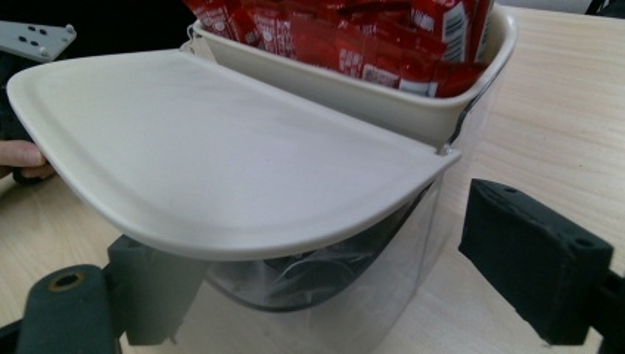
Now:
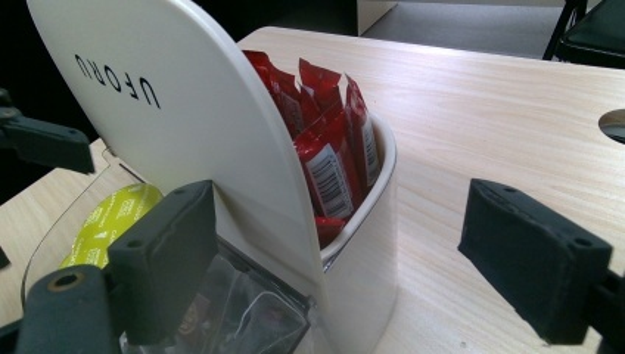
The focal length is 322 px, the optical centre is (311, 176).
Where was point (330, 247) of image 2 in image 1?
[469, 92]
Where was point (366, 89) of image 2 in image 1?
hidden
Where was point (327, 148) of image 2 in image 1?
[460, 6]
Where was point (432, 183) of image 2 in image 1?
[484, 124]
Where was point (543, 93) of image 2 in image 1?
[598, 46]
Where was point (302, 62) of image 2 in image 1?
out of view
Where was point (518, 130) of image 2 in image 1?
[571, 79]
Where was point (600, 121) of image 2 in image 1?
out of view
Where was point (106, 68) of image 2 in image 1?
out of view
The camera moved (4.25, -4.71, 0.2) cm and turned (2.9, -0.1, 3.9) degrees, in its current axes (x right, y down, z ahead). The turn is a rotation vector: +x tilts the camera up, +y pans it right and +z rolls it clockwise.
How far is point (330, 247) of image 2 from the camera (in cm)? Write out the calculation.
In image 1: (469, 92)
Lens distortion: small
Corrected for the turn = (469, 92) rotated by (-2.9, 0.1, -3.9) degrees = (462, 99)
Disparity in y = 99 - 247 = -148 px
Pixels from centre = 99 - 176 = -77 px
Depth = (focal length · move down - pixels from centre · move ahead) / disparity = (322 · (-4.71) - (-77) · 0.2) / (-148) = (-1516.62 - (-15.4)) / (-148) = -1501.22 / (-148) = 10.1 cm
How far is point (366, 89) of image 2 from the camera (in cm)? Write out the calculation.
In image 1: hidden, so can't triangulate
Depth ≈ 38.9 cm
